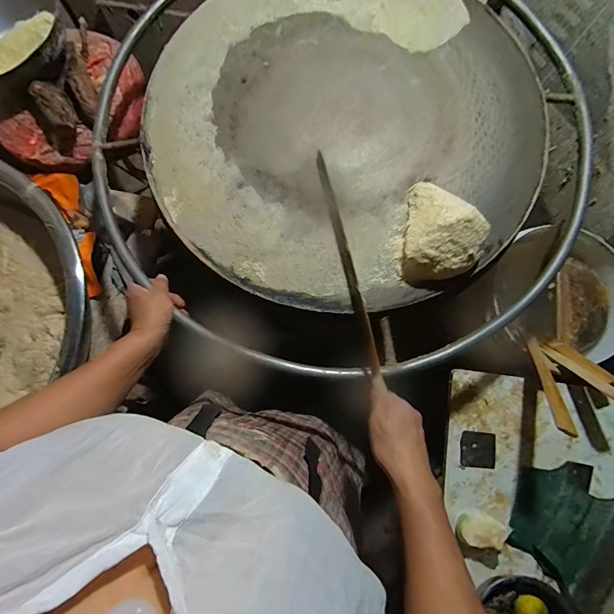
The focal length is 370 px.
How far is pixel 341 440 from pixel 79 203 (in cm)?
73.5

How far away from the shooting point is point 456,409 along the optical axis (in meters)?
0.67

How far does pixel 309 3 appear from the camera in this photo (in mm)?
630

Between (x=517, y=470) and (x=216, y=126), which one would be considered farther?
(x=517, y=470)

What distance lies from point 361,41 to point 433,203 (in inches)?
12.96

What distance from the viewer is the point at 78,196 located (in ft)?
2.55

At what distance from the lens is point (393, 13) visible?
0.63m

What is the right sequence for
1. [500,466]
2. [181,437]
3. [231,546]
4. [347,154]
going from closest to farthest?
[231,546], [181,437], [347,154], [500,466]

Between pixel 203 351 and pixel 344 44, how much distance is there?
2.202ft

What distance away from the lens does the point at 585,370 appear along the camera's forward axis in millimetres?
643

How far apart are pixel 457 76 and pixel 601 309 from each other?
55.9 cm

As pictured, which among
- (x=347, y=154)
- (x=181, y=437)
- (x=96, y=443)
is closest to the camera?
(x=96, y=443)

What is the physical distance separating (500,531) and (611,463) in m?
0.26

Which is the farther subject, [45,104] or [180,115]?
[45,104]

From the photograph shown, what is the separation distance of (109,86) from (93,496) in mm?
694

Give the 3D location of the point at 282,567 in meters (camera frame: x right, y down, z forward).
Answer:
(-0.013, 0.142, 0.199)

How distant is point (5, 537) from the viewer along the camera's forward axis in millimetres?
173

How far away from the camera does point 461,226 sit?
480mm

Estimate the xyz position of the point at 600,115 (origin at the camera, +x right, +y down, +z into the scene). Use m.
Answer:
(0.598, -0.391, 0.746)

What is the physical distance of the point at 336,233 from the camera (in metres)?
0.54

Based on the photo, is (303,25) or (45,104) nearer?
(303,25)

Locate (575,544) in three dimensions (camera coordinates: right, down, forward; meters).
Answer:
(0.448, 0.397, 0.609)

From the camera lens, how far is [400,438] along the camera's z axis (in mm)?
423
